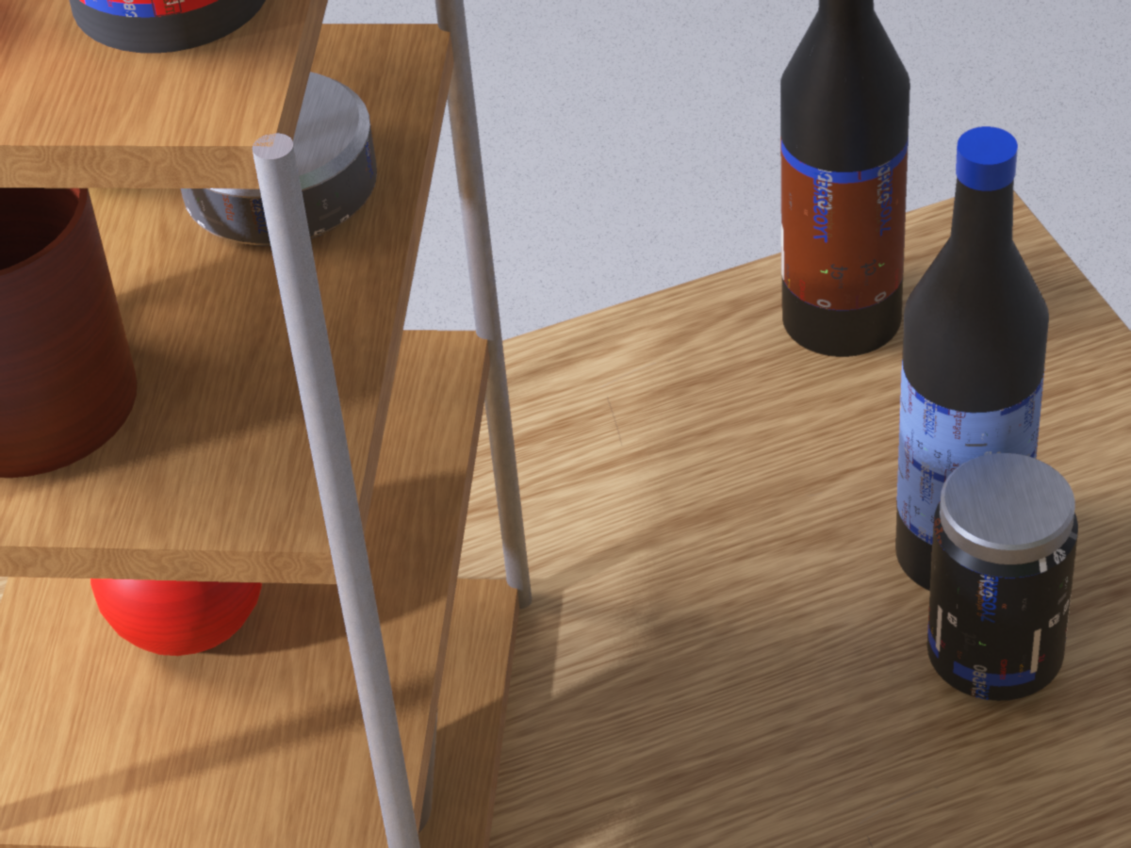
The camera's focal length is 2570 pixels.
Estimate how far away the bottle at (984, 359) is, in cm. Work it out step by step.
Actual size ≈ 7.4 cm
Edges: (903, 356), (1044, 362)
Size in the image = √((1044 - 903)² + (362 - 356)²) = 141 px
Distance from the camera = focal length · actual size / size in the image = 2570 · 7.4 / 141 = 134.9 cm
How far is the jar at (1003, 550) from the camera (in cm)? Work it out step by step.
Actual size ≈ 14.0 cm
Edges: (996, 700), (1009, 454)
Size in the image = √((1009 - 996)² + (700 - 454)²) = 246 px
Distance from the camera = focal length · actual size / size in the image = 2570 · 14.0 / 246 = 146.3 cm
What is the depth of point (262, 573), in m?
0.980
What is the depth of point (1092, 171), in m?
2.780
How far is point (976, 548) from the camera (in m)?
1.332
